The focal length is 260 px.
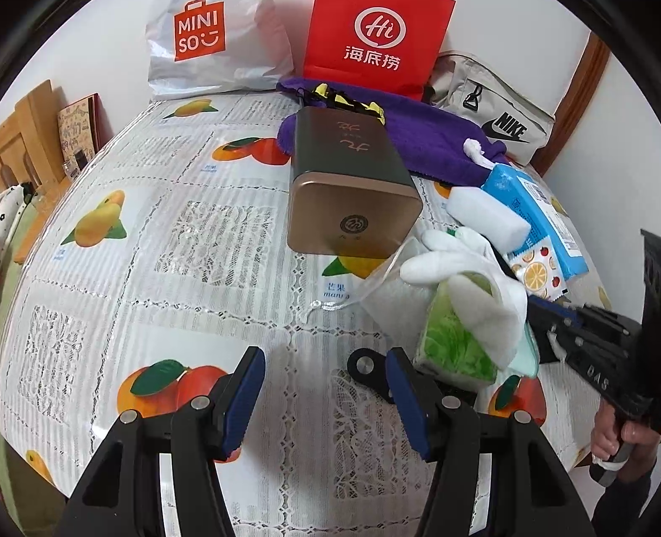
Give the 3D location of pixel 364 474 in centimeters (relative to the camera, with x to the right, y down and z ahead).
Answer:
(1.9, 10.9, 10.5)

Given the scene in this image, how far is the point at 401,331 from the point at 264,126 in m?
0.28

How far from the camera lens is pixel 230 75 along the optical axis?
0.30m

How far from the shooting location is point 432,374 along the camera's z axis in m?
0.14

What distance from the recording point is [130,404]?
0.323 ft

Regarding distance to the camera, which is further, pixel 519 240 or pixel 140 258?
pixel 519 240

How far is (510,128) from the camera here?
0.39 meters

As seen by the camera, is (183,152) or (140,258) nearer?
(140,258)

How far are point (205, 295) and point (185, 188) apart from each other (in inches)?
4.45

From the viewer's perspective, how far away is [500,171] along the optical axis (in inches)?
9.42

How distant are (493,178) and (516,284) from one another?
17.9 centimetres

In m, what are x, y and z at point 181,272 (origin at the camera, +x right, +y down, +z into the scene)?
(-0.098, 0.002, 0.151)

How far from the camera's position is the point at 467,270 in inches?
5.59

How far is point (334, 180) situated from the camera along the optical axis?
5.41 inches

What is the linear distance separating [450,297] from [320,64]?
17.39 inches

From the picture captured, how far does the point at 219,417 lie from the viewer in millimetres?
65

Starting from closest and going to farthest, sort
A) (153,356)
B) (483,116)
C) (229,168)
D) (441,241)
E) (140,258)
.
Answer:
(153,356), (140,258), (441,241), (229,168), (483,116)

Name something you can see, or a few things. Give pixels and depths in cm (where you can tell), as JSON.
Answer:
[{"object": "green lettuce-print packet", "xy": [456, 348], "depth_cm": 13.1}, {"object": "Nike pouch", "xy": [498, 108], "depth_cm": 36.7}, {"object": "purple towel", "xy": [435, 138], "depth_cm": 35.9}, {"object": "round table", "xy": [161, 247], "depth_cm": 15.8}, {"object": "white glove", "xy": [451, 255], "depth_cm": 15.3}, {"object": "red paper bag", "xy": [376, 41]}]
